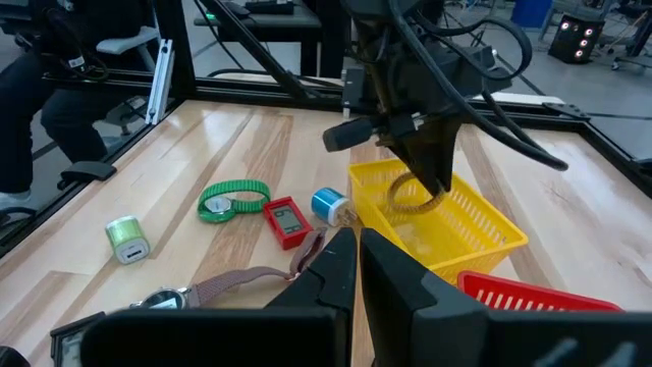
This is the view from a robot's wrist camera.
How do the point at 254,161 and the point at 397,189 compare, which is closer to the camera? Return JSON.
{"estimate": "point at 397,189"}
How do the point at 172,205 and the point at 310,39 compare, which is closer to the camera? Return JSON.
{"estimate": "point at 172,205"}
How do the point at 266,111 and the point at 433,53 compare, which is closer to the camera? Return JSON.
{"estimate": "point at 433,53"}
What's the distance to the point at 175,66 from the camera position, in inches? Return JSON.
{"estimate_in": 23.1}
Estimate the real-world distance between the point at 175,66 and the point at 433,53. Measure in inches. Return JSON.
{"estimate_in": 19.4}
